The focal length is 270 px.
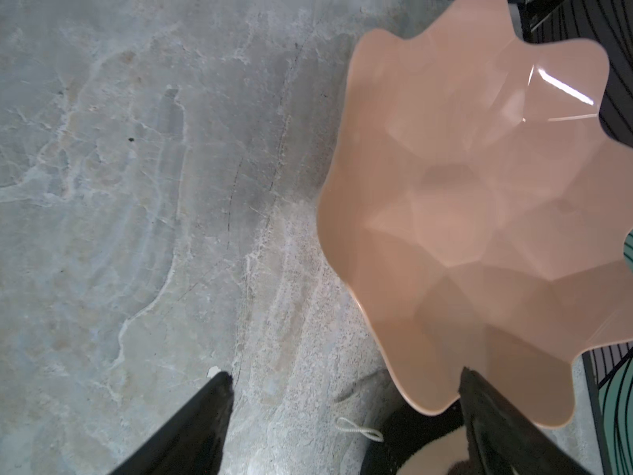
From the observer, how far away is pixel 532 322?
0.200 m

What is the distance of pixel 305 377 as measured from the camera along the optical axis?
0.639 feet

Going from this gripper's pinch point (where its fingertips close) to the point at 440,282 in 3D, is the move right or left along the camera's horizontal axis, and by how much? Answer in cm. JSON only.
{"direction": "right", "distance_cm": 9.7}

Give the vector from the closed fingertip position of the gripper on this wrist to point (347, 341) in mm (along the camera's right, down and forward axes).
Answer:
(15, 24, 107)

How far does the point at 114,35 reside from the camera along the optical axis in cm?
18.9

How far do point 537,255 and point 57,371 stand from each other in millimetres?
358

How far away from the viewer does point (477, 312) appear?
0.213 meters

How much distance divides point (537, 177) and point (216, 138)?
0.271 meters

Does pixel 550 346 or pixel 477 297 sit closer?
pixel 550 346

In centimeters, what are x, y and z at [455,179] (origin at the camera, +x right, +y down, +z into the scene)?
(12.7, -4.9, 23.0)

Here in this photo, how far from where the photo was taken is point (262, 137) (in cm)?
20.1

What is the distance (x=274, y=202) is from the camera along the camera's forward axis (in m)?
0.200

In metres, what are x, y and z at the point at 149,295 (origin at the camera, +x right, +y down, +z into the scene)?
(-0.105, 0.034, 0.182)

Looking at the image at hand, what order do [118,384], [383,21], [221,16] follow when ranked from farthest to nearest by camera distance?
[383,21] → [221,16] → [118,384]

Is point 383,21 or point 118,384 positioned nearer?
point 118,384

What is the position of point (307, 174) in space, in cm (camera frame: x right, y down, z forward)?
(-0.5, -4.5, 20.6)

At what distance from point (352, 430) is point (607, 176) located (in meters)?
0.277

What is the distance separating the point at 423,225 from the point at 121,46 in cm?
24.8

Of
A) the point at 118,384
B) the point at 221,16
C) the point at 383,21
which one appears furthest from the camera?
the point at 383,21

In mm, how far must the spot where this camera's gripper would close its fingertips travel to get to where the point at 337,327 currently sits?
108

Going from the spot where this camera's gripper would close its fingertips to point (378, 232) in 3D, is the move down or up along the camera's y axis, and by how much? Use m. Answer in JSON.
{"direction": "up", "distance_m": 0.053}

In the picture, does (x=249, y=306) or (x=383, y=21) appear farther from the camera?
(x=383, y=21)

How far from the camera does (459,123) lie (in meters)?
0.233

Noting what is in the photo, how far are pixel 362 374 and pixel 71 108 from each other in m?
0.257

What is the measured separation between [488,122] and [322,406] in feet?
0.859

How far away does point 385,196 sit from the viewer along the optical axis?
21.5 cm

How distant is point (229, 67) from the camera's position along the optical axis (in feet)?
0.657
